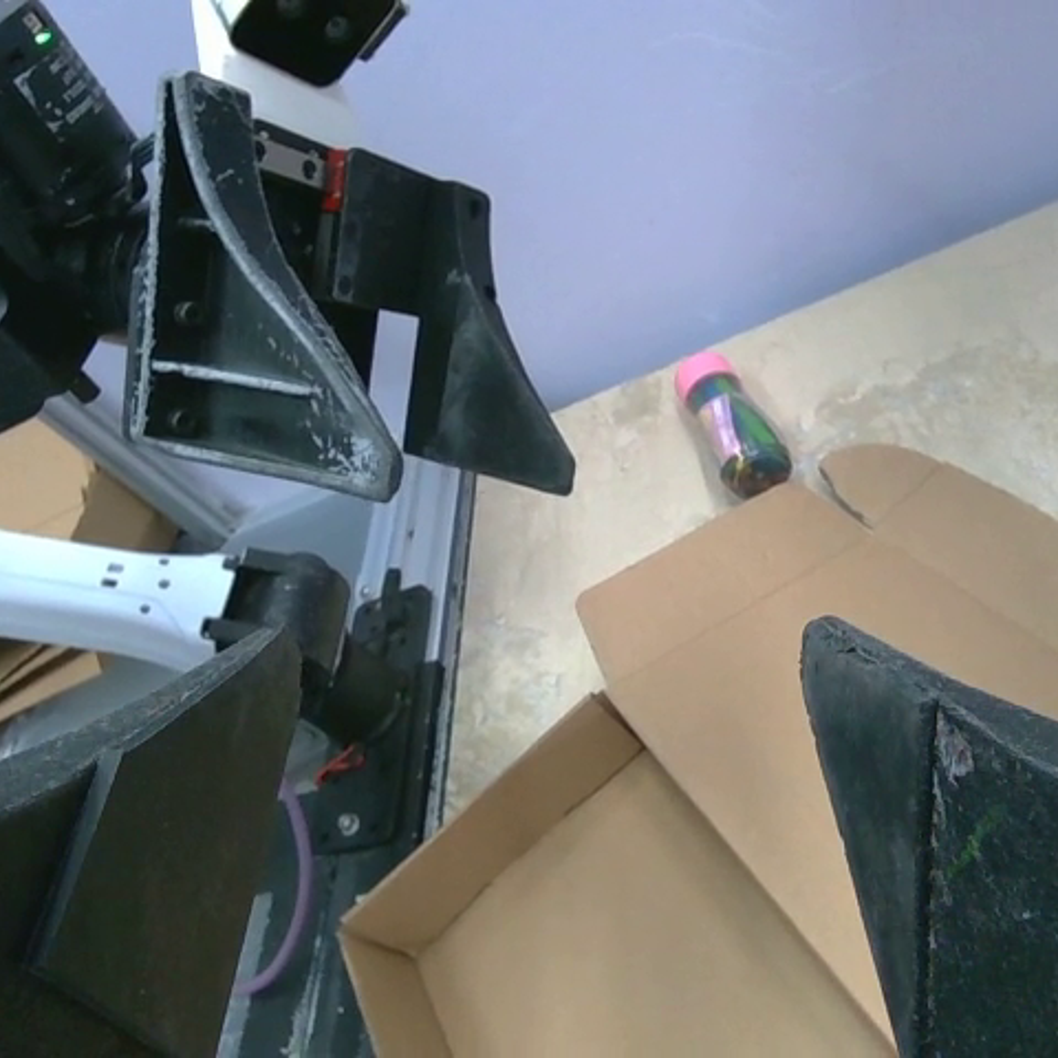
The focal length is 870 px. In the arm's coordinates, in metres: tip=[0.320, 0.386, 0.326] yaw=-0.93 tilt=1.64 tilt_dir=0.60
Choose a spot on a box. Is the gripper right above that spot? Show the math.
Box: pixel (642, 893)
Going straight down, the gripper lands at: (924, 1036)
Error right in the image: about -0.120 m
Error up in the image: about 0.080 m
Image right, in the arm's axes = (cos(yaw), sin(yaw)) = (cos(-0.93), sin(-0.93)) = (0.598, -0.802)
Image up, in the arm's axes = (-sin(yaw), cos(yaw)) = (0.802, 0.598)
Move = error right * image right + error up * image up = -0.120 * (0.598, -0.802) + 0.080 * (0.802, 0.598) = (-0.008, 0.144) m
New position = tip + move = (0.320, 0.386) + (-0.008, 0.144) = (0.312, 0.530) m
Length of the move = sqrt((-0.008)^2 + 0.144^2) = 0.144 m
Lined up (within 0.02 m)? 0.144 >= 0.02, so no
